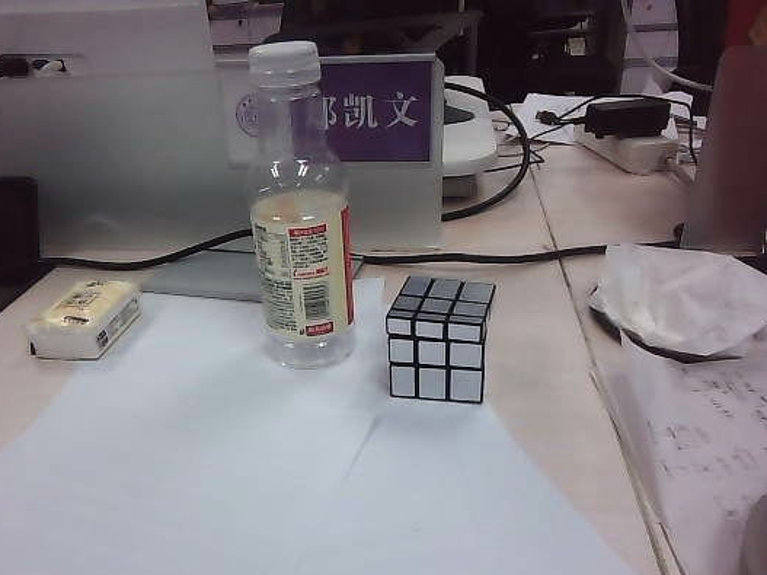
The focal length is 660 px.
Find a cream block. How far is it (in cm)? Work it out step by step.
Location: (86, 318)
Edge pixels: (34, 320), (133, 320)
Apparent size = 133 - 34 = 99 px
Physical size: about 7.1 cm
Depth = focal length * physical size / apparent size = 660 * 7.1 / 99 = 47.3 cm
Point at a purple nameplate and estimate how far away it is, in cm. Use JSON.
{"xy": [379, 109], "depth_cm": 55.3}
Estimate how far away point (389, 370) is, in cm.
44.9
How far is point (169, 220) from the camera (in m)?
0.651
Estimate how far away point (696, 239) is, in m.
0.576
